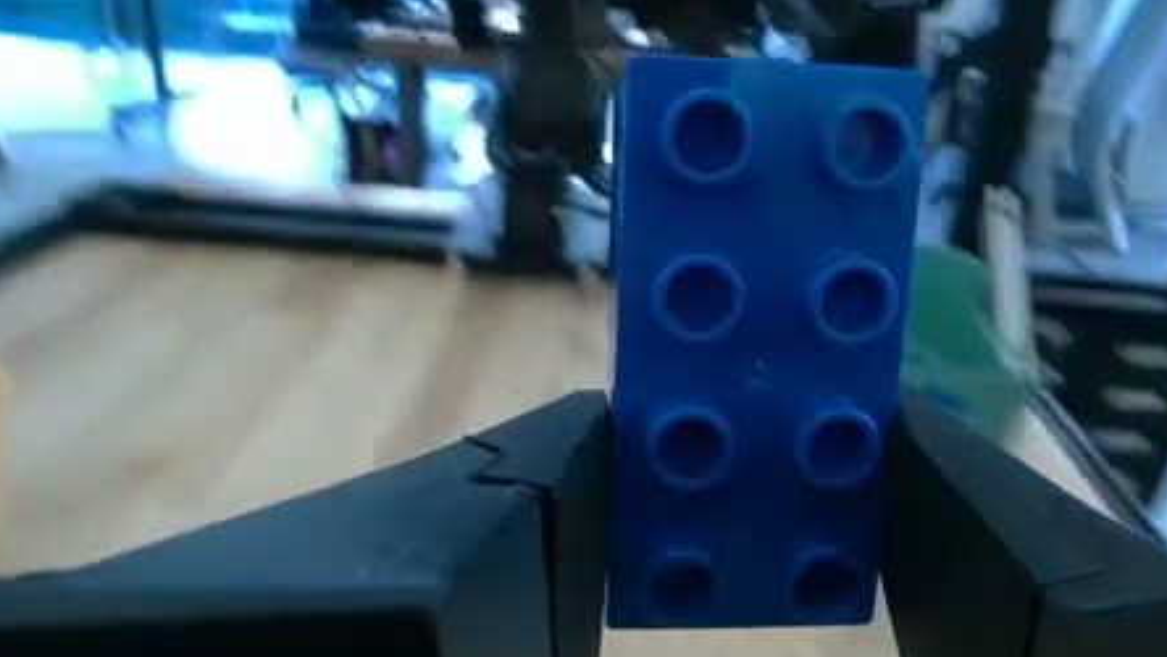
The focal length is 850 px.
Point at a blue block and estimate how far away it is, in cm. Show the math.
Pixel: (766, 145)
Edge pixels: (750, 624), (774, 62)
Apparent span = √((774 - 750)² + (624 - 62)²) = 563 px
Real span ≈ 6.1 cm
Depth = focal length × real span / apparent span = 850 × 6.1 / 563 = 9.2 cm
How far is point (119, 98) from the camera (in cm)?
389.8
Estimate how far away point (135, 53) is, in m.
4.167
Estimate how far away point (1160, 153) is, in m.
3.764
